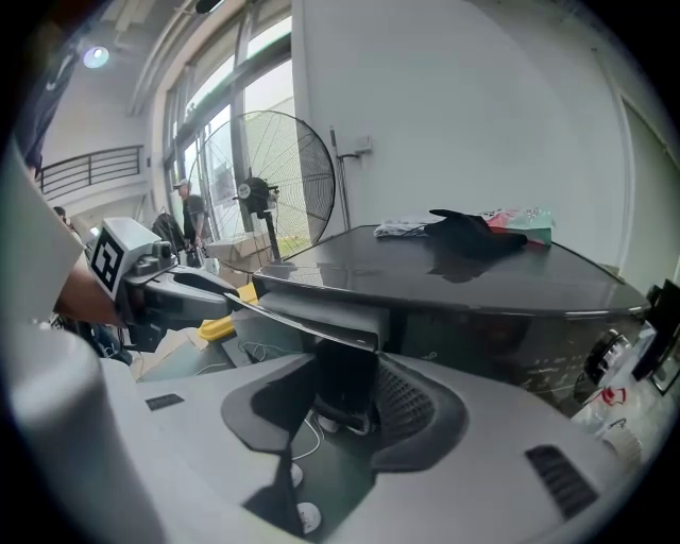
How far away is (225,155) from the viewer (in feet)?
4.685

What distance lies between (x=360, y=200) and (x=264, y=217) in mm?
543

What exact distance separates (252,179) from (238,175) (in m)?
1.223

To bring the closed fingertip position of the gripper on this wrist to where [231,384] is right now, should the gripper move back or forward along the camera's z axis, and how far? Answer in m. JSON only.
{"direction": "back", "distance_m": 0.056}

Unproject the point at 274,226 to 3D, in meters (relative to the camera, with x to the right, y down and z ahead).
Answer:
(-0.396, -0.269, 0.886)

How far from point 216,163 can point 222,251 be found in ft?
4.796

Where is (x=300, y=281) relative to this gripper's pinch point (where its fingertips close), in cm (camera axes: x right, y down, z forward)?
(-3.7, -4.4, 6.1)

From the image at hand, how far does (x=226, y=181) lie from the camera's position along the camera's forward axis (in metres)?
1.542

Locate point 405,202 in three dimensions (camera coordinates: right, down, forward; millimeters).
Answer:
(338, -374, 782)

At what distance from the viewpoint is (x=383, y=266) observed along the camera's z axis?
0.575 feet

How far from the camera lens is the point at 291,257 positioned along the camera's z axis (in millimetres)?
287

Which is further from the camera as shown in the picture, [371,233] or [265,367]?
[371,233]

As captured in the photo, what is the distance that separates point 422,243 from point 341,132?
0.881 meters

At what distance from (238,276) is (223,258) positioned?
0.690 feet

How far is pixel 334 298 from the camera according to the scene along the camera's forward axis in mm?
146

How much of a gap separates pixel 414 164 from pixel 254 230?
5.422 ft

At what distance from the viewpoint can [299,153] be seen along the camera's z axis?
0.890 metres

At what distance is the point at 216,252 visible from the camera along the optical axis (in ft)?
3.806

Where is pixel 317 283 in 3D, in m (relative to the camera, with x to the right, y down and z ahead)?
(-0.024, 0.011, 0.157)

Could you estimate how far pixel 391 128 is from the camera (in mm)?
647

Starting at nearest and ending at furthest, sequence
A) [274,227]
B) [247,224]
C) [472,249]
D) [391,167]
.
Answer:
[472,249], [391,167], [274,227], [247,224]

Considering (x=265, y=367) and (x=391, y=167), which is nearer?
(x=265, y=367)

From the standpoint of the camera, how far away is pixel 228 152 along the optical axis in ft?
4.593

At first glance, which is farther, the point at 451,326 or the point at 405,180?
the point at 405,180

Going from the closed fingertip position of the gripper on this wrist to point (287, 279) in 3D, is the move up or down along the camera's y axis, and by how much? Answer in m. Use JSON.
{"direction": "up", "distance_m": 0.044}

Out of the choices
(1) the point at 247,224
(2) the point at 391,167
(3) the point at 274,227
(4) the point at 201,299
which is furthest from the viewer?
(1) the point at 247,224

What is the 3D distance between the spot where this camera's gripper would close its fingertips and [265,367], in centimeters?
4.8
